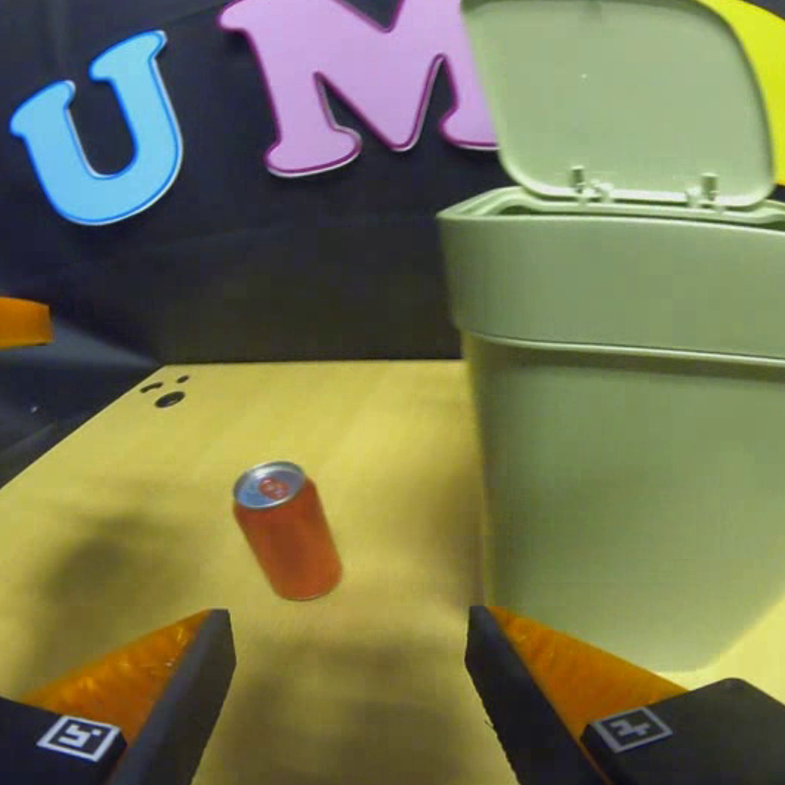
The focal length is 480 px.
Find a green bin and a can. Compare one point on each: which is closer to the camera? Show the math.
Green bin: pixel (692, 321), depth ≈ 10.5 cm
Can: pixel (278, 503), depth ≈ 30.4 cm
Depths: 10.5 < 30.4
Answer: green bin
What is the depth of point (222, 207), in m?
0.534
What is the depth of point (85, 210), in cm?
54.7
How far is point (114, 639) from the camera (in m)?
0.338
